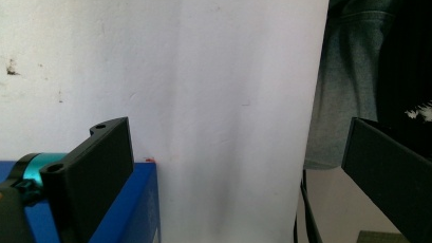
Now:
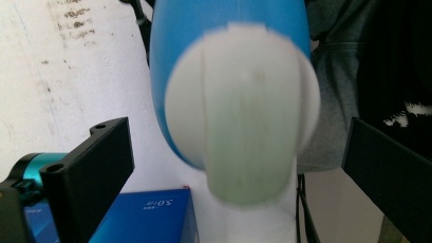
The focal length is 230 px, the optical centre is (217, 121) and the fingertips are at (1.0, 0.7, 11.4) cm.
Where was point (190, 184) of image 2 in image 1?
[157, 157]
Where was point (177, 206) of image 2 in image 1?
[133, 183]
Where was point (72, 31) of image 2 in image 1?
out of view
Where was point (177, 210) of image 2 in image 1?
[132, 189]
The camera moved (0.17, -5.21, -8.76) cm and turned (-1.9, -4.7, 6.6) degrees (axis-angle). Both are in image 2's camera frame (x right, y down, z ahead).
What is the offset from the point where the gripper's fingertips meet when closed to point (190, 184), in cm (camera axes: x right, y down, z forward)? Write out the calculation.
Match in image 1: (157, 157)
Lens distortion: small
Corrected for the turn = (157, 157) rotated by (1.9, 4.7, -6.6) degrees = (181, 154)
Parallax in y = 154 - 184 = -30 px
Pixels from centre = 154 - 121 = 33 px
Depth = (focal length * move down - pixels from centre * move ahead) / parallax = (230 * (-5.21) - 33 * (-8.76)) / (-30) = (-1198.3 - (-289.08)) / (-30) = -909.22 / (-30) = 30.3 cm
Right of the camera = (x - centre x) * depth / focal length = (190 - 217) * 30.3 / 230 = -3.6 cm
Down from the camera = (y - centre y) * depth / focal length = (184 - 121) * 30.3 / 230 = 8.3 cm
Offset = (right, down, depth) - fingertips = (-3.6, 8.3, 30.3) - (1.0, 0.7, 11.4) = (-4.6, 7.6, 18.9) cm
Between the fingers? no
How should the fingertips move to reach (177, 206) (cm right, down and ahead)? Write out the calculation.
Match in image 1: (133, 183)
Lens distortion: small
Corrected for the turn = (133, 183) rotated by (1.9, 4.7, -6.6) degrees = (161, 181)
Parallax in y = 181 - 206 = -25 px
Pixels from centre = 181 - 121 = 60 px
Depth = (focal length * move down - pixels from centre * move ahead) / parallax = (230 * (-5.21) - 60 * (-8.76)) / (-25) = (-1198.3 - (-525.6)) / (-25) = -672.7 / (-25) = 26.9 cm
Right of the camera = (x - centre x) * depth / focal length = (177 - 217) * 26.9 / 230 = -4.7 cm
Down from the camera = (y - centre y) * depth / focal length = (206 - 121) * 26.9 / 230 = 9.9 cm
Offset = (right, down, depth) - fingertips = (-4.7, 9.9, 26.9) - (1.0, 0.7, 11.4) = (-5.7, 9.2, 15.5) cm
Between the fingers? no
